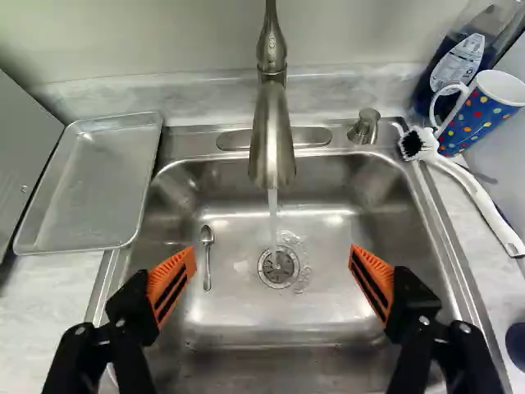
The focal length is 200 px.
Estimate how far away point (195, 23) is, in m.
0.338
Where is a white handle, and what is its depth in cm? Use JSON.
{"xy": [460, 85], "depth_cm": 32.4}
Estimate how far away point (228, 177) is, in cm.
48.7
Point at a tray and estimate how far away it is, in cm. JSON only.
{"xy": [86, 207], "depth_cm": 38.3}
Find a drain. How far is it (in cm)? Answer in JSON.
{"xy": [277, 277], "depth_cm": 53.7}
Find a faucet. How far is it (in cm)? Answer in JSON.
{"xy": [272, 159], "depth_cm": 19.4}
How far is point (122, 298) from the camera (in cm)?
11.0
